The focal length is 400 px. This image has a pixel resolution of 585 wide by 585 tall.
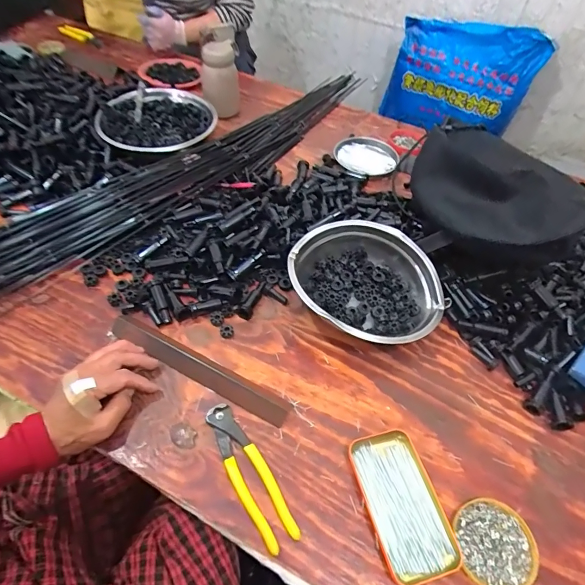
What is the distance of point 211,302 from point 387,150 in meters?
0.583

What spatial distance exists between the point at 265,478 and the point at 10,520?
34.0 cm

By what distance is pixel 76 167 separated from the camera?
734 millimetres

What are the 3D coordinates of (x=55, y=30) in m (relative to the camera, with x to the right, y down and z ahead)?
(-0.737, -0.816, 1.242)

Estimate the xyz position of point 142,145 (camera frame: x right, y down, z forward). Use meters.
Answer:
(-0.279, -0.274, 0.744)

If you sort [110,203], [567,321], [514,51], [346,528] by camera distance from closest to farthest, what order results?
[346,528] < [567,321] < [110,203] < [514,51]

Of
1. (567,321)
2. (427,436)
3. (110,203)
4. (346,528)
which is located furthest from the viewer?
(110,203)

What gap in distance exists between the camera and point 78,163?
2.419 feet

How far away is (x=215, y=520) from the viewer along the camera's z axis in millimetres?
424

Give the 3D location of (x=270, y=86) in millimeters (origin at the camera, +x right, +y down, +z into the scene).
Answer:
(-59, -552, 1071)

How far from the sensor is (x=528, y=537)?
427 millimetres

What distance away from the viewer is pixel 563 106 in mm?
1636

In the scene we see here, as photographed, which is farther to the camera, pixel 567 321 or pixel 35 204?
pixel 35 204

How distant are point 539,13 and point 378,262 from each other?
1.480 metres

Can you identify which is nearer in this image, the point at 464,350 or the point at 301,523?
the point at 301,523

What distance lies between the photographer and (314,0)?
6.205 ft

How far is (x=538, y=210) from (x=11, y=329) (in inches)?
29.07

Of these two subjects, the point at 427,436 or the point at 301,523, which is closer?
the point at 301,523

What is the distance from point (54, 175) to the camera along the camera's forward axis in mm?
722

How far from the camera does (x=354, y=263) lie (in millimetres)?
624

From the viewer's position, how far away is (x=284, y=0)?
1.915 metres

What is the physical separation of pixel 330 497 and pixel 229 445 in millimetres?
130

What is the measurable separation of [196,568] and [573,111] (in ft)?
6.601
